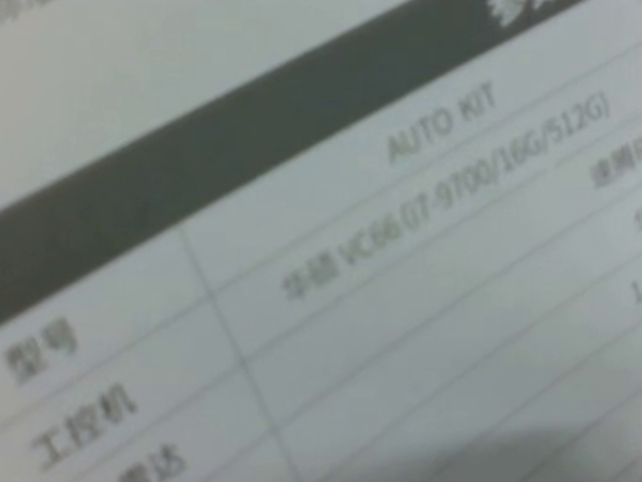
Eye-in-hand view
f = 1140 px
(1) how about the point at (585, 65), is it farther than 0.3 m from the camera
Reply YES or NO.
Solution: NO
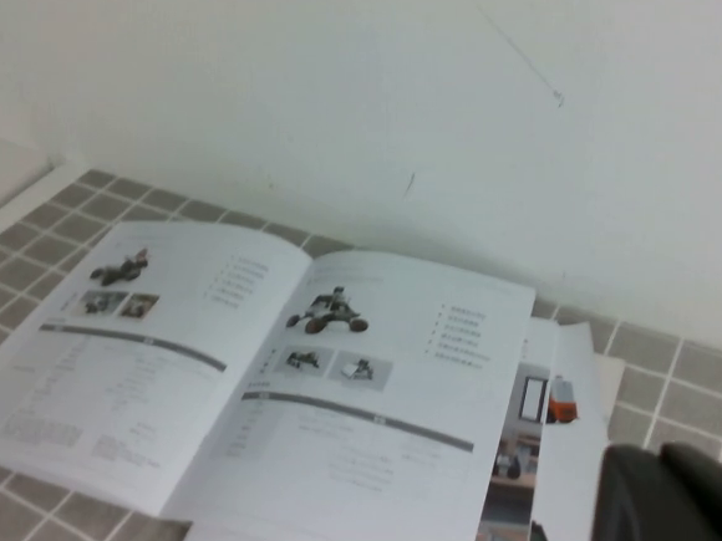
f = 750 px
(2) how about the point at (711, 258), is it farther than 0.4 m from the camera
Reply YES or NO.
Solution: YES
